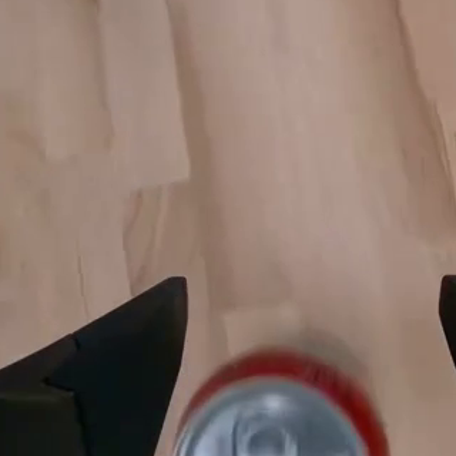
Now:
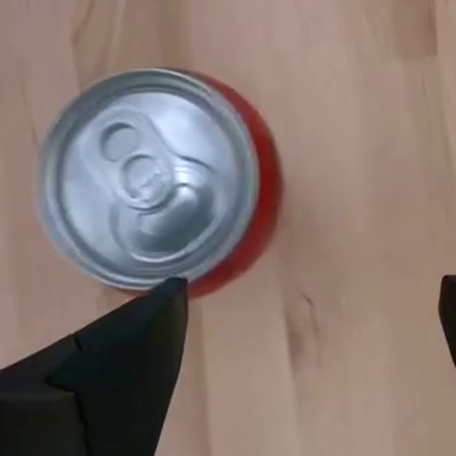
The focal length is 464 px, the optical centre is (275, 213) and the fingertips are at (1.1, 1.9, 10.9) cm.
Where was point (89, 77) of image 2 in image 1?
[136, 278]
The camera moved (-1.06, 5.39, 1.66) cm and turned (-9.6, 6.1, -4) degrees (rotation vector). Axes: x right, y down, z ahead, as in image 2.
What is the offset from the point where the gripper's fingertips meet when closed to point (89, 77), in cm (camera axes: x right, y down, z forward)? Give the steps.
Same point in image 1: (136, 278)
Lens distortion: small
Without the rotation = (136, 278) rotated by (9.6, -6.1, 4) degrees = (80, 189)
Parallax in y = 189 - 77 = 112 px
Pixels from centre = 189 - 213 = -24 px
Depth = (focal length × move down - pixels from centre × move ahead) / parallax = (464 × 5.39 - (-24) × 1.66) / 112 = (2500.96 - (-39.84)) / 112 = 2540.8 / 112 = 22.7 cm
Right of the camera = (x - centre x) × depth / focal length = (89 - 275) × 22.7 / 464 = -9.1 cm
Down from the camera = (y - centre y) × depth / focal length = (77 - 213) × 22.7 / 464 = -6.7 cm
Offset = (right, down, depth) - fingertips = (-9.1, -6.7, 22.7) - (1.1, 1.9, 10.9) = (-10.2, -8.6, 11.8) cm
Between the fingers? no
